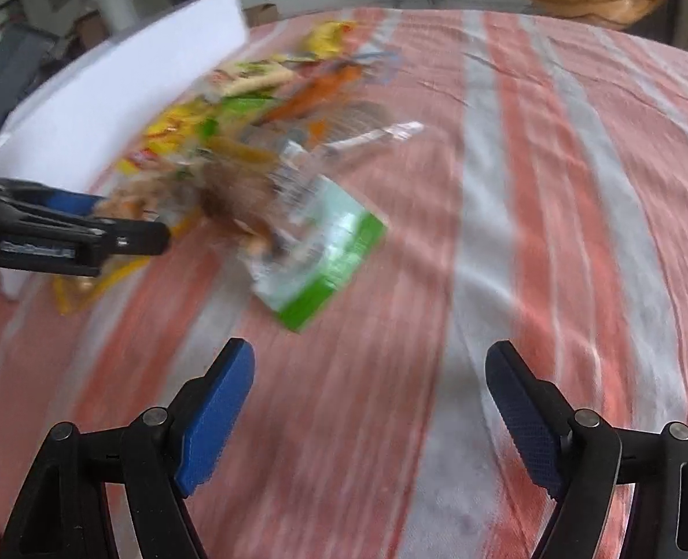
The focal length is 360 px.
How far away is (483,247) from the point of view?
0.465ft

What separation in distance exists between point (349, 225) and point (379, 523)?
0.11 meters

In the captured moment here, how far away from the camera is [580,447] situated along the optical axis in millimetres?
60

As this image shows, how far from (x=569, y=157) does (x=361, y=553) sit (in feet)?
0.69

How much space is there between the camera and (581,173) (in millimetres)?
155

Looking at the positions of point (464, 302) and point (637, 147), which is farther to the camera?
point (637, 147)

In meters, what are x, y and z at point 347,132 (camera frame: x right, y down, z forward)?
(0.001, -0.078, 0.179)

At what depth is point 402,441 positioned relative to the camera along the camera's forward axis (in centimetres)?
10.5

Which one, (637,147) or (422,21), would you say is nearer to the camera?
(637,147)

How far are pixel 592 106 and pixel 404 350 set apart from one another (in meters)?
0.23

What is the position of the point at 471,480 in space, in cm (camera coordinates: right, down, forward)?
(3.8, 6.3, 9.2)

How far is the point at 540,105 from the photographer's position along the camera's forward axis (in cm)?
19.8

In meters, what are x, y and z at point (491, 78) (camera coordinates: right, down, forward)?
(0.115, -0.157, 0.231)

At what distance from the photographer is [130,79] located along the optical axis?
0.27m

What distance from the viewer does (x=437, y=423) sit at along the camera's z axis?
106 millimetres

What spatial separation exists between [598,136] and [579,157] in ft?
0.11

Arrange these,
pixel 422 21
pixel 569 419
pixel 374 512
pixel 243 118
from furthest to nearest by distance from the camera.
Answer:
pixel 422 21, pixel 243 118, pixel 374 512, pixel 569 419

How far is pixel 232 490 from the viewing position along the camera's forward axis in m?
0.10

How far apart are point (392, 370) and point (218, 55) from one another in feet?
1.53

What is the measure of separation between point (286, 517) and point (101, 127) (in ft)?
1.11

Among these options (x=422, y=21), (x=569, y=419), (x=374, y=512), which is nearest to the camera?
(x=569, y=419)

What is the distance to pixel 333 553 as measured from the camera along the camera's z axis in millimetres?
86

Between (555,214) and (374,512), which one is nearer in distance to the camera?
(374,512)
